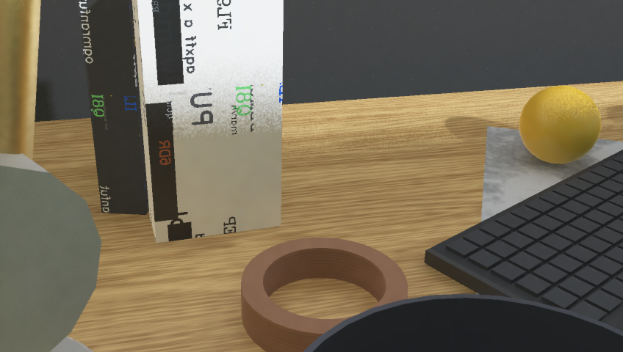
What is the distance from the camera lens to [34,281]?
0.28m

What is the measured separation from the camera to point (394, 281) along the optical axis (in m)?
0.45

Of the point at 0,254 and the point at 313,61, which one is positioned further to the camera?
the point at 313,61

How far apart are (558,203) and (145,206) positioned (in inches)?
12.51

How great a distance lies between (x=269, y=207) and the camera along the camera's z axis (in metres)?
0.55

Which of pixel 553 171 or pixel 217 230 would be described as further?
pixel 553 171

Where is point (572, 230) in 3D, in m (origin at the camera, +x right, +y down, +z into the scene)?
(0.188, 0.039, 0.527)

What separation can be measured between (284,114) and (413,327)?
466mm

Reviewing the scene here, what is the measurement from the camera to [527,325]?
0.32m

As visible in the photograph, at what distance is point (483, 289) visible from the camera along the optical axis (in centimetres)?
47.7

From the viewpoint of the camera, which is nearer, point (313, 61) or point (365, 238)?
point (365, 238)

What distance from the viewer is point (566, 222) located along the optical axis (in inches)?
21.21

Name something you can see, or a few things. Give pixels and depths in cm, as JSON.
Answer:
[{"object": "ball", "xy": [560, 125], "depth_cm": 62.7}]

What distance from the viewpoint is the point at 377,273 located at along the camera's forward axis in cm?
46.7

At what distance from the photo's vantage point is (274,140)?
52.1 cm

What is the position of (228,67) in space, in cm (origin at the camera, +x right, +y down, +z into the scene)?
(-5.5, -7.3, 48.7)

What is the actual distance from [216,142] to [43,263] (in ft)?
0.79

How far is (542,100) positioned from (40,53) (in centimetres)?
51.4
